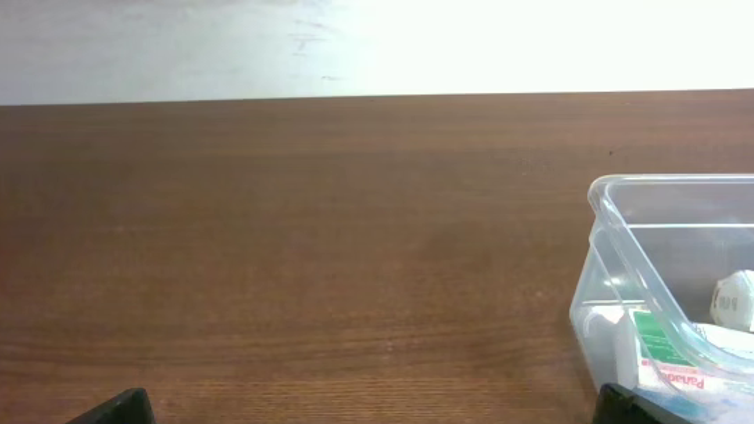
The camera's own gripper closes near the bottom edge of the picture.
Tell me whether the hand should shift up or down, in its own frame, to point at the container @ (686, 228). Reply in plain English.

To aim directly at the container @ (686, 228), the end effector must shift, in its own frame, down.

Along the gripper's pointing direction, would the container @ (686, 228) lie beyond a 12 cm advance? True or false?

True.

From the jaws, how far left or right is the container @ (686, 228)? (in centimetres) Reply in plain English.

Laterally, the container @ (686, 228) lies away from the gripper tips by 18.8 cm right.

